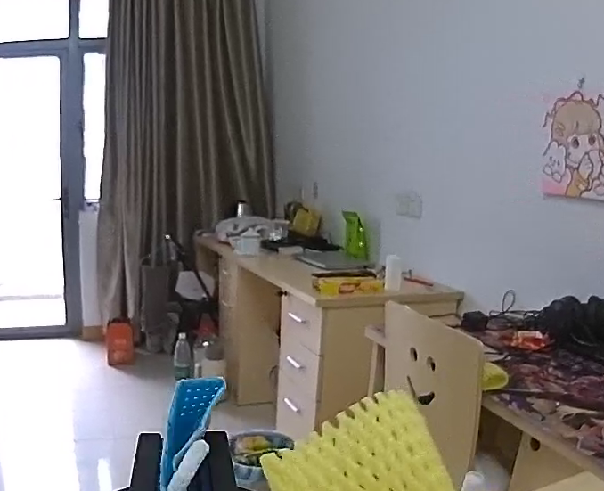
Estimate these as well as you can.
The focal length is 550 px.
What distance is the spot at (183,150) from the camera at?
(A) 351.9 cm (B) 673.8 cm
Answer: A
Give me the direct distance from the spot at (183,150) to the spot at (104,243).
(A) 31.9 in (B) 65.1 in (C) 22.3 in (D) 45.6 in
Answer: A
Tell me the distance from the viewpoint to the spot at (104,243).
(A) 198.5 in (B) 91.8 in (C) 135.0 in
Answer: C
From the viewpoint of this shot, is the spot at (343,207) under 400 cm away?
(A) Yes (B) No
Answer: A
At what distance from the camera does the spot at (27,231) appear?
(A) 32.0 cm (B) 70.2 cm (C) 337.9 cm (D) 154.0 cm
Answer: C
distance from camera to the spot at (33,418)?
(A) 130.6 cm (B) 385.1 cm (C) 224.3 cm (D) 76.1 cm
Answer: C
